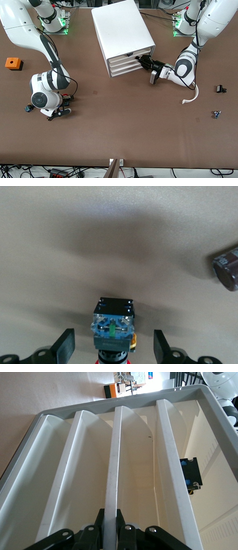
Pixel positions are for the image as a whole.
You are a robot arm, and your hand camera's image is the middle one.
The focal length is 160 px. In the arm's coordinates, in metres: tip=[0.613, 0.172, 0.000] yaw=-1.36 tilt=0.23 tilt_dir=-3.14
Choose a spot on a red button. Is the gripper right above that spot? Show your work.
Red button: at (113, 331)
Spot straight below the gripper: (115, 334)
Error right in the image ~ 0.001 m
Error up in the image ~ 0.023 m
Image right, in the arm's axes = (cos(yaw), sin(yaw)) = (cos(-1.36), sin(-1.36)) = (0.209, -0.978)
Image up, in the arm's axes = (-sin(yaw), cos(yaw)) = (0.978, 0.209)
Move = error right * image right + error up * image up = 0.001 * (0.209, -0.978) + 0.023 * (0.978, 0.209) = (0.023, 0.004) m
Goal = tip + move = (0.613, 0.172) + (0.023, 0.004) = (0.636, 0.176) m
Distance to move = sqrt(0.023**2 + 0.004**2) = 0.023 m
Lined up (within 0.02 m)? 0.023 >= 0.02, so no
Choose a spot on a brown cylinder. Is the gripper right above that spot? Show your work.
Brown cylinder: at (236, 269)
Spot straight below the gripper: (115, 334)
Error right in the image ~ 0.092 m
Error up in the image ~ 0.077 m
Image right, in the arm's axes = (cos(yaw), sin(yaw)) = (cos(-1.36), sin(-1.36)) = (0.209, -0.978)
Image up, in the arm's axes = (-sin(yaw), cos(yaw)) = (0.978, 0.209)
Move = error right * image right + error up * image up = 0.092 * (0.209, -0.978) + 0.077 * (0.978, 0.209) = (0.095, -0.074) m
Goal = tip + move = (0.613, 0.172) + (0.095, -0.074) = (0.708, 0.098) m
Distance to move = sqrt(0.095**2 + (-0.074)**2) = 0.120 m
Lined up (within 0.02 m)? 0.120 >= 0.02, so no
